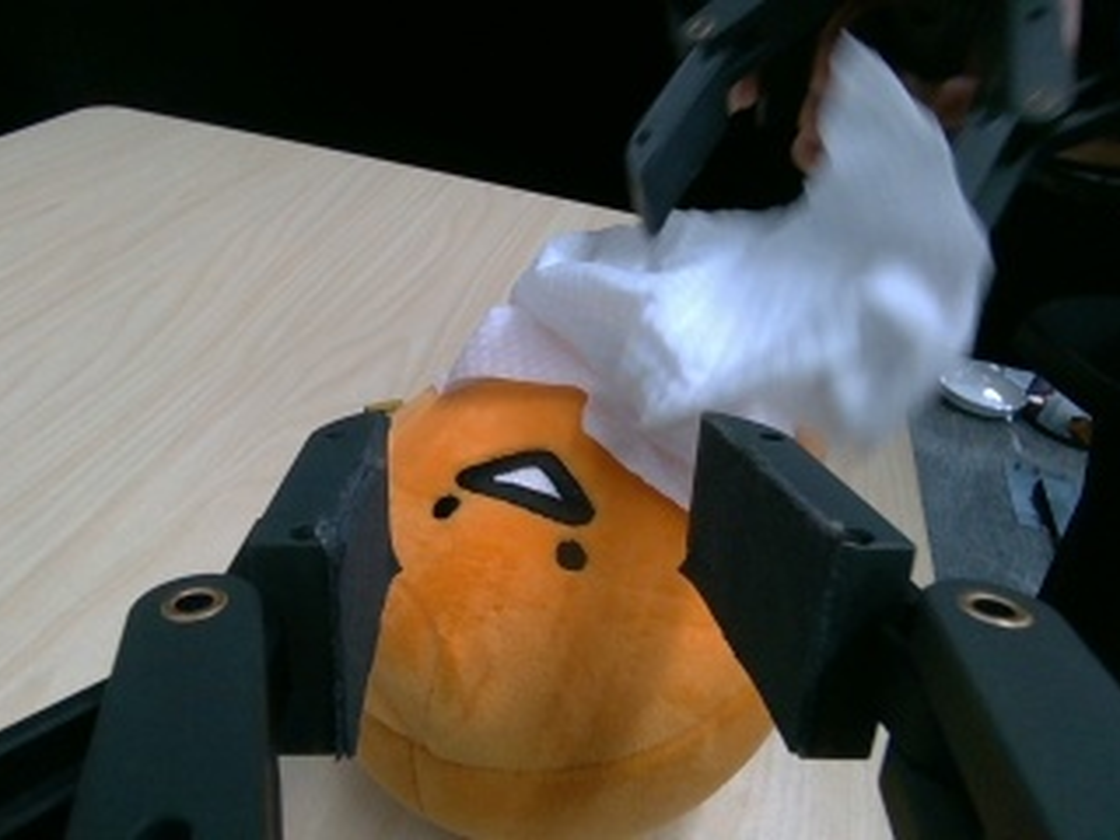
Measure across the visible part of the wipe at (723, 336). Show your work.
Physical size ≈ 8.7 cm
Edges: (588, 430), (954, 177)
Size in pixels = sqrt((954 - 588)^2 + (430 - 177)^2) = 445 px
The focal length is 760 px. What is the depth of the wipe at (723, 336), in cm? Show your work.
Distance = focal length * physical size / size in pixels = 760 * 8.7 / 445 = 14.9 cm
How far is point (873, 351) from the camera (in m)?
0.146
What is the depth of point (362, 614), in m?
0.083
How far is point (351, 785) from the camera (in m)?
0.201
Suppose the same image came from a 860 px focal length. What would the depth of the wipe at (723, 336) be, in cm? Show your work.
Distance = focal length * physical size / size in pixels = 860 * 8.7 / 445 = 16.8 cm
